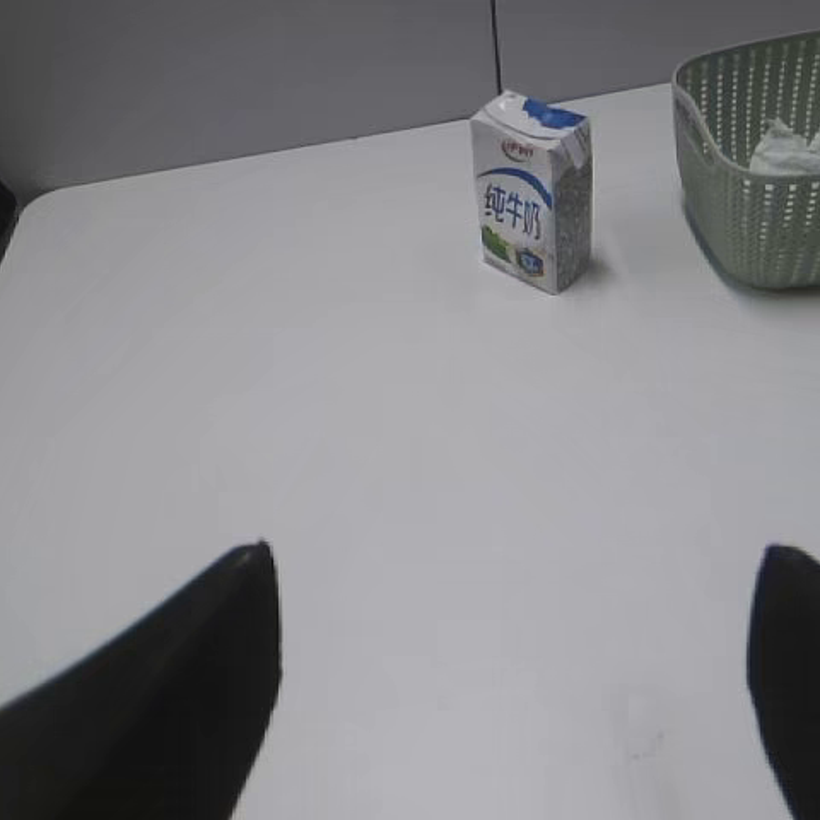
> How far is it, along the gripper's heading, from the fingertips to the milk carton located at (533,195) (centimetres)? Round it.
Approx. 39 cm.
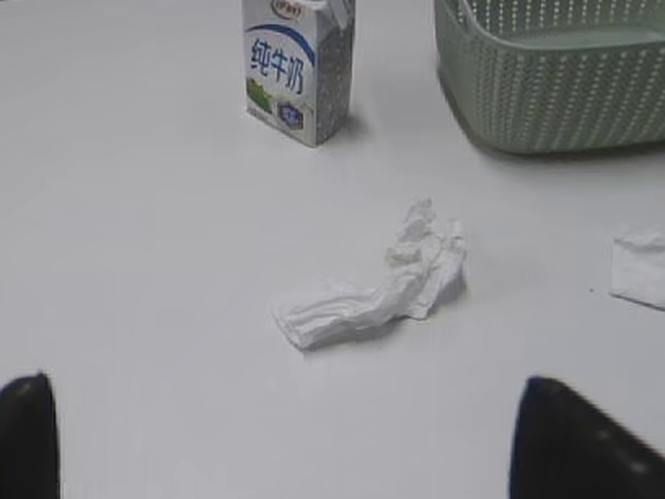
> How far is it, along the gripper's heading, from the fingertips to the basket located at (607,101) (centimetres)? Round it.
Approx. 36 cm.
